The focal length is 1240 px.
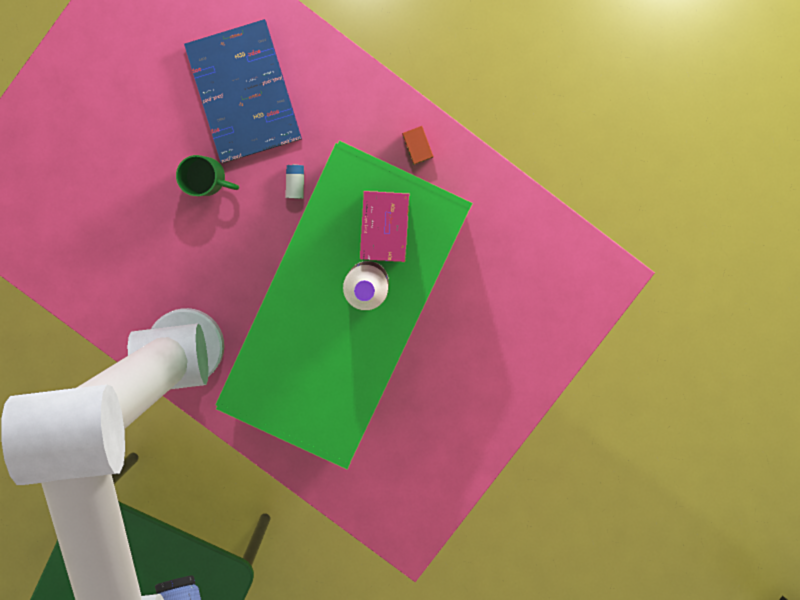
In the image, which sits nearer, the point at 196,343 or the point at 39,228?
the point at 196,343

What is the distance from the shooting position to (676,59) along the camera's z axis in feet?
10.367

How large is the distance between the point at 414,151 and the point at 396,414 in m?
0.496

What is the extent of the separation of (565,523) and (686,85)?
1177 millimetres

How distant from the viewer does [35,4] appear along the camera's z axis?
3.148 meters

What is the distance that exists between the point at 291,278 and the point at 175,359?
229 millimetres

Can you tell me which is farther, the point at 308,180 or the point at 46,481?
the point at 308,180

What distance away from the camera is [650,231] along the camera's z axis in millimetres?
3197

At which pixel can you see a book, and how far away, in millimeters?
[243, 91], 2270 millimeters

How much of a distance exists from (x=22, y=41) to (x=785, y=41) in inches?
76.42

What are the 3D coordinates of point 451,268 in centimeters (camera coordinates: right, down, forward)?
(9.6, -5.9, 232.3)

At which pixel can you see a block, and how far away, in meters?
(417,145), 2.252 meters

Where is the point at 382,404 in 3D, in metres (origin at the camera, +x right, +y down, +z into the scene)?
(-0.033, 0.198, 2.344)

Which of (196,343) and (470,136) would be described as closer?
(196,343)

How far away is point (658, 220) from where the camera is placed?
10.480 ft

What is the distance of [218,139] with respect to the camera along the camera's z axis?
2277mm

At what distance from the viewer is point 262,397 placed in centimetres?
202.4

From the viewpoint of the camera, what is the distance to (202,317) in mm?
2295

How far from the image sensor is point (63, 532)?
1528 mm
